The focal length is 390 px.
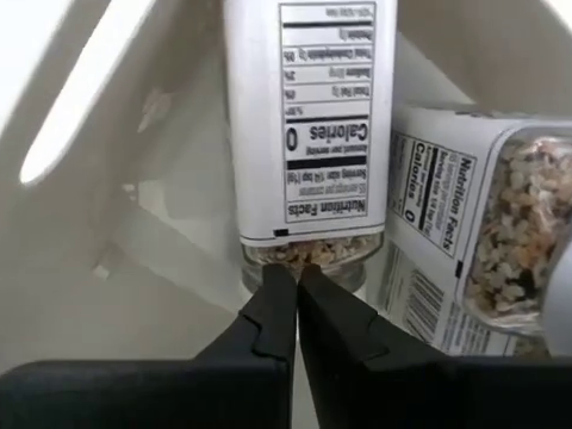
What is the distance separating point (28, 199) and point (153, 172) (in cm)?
4.8

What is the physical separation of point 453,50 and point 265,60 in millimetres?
102

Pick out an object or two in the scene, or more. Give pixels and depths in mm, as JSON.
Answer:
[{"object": "upright jar", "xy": [312, 119], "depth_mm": 89}, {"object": "white tray", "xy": [51, 227], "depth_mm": 146}]

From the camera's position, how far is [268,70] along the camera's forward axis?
0.084 m

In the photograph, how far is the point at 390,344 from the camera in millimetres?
63

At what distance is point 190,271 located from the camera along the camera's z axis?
0.161m

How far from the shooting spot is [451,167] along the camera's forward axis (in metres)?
0.089

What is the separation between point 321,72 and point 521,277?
5.7 cm

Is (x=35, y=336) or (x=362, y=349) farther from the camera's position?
(x=35, y=336)

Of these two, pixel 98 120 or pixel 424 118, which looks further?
pixel 98 120

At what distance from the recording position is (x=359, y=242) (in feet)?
0.333

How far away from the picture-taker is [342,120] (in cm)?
9.1

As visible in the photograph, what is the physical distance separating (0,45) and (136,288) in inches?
3.88

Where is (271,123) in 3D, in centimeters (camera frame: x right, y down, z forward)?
(-0.4, -2.0, 8.7)

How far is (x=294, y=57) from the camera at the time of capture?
8.4 centimetres

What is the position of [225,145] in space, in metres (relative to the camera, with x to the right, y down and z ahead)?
(-0.024, -0.027, 0.150)

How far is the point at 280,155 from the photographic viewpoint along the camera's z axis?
0.089 m
